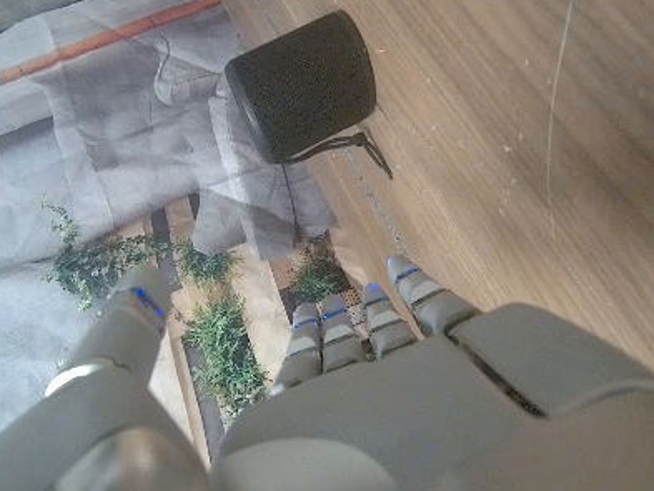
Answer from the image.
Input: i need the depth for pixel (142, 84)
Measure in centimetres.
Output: 84.6 cm
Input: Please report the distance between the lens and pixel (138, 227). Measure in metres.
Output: 0.743 m
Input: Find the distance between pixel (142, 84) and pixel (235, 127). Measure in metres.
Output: 0.237 m
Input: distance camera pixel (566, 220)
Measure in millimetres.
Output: 169 mm
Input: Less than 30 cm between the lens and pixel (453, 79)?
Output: yes
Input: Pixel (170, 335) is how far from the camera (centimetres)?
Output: 64.7 cm
